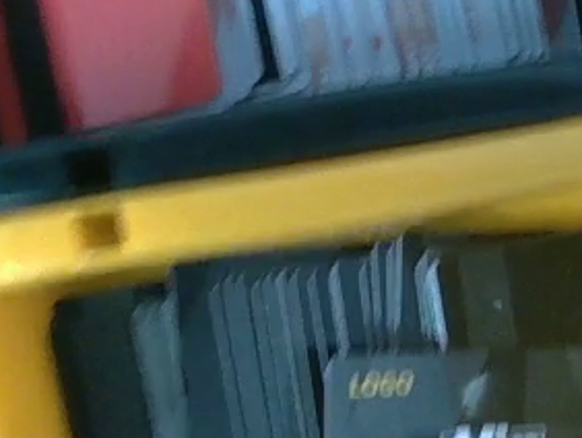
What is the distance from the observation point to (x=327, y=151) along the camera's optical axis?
0.132 m

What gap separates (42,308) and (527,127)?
4.35 inches

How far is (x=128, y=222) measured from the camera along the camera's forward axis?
126mm

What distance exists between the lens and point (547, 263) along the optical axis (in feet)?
0.621

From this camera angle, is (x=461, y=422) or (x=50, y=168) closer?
(x=50, y=168)

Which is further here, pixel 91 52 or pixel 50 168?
pixel 91 52

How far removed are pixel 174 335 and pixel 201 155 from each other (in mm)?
61

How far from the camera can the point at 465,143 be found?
129 millimetres

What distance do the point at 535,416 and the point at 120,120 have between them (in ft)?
0.386

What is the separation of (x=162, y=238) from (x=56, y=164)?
0.065ft

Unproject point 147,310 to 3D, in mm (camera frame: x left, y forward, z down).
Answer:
(32, 182, 21)

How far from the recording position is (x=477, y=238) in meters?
0.189

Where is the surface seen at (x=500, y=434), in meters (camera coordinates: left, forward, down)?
(-0.050, 0.187, 0.052)

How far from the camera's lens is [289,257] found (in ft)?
0.592

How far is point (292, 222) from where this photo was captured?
0.416 ft

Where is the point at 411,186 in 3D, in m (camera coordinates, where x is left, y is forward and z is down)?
(-0.019, 0.127, -0.005)

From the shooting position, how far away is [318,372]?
180 millimetres

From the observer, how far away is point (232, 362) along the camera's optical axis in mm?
179

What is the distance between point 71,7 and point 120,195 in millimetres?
67

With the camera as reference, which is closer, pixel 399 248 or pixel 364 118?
pixel 364 118

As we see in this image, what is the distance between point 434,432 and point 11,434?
0.092m
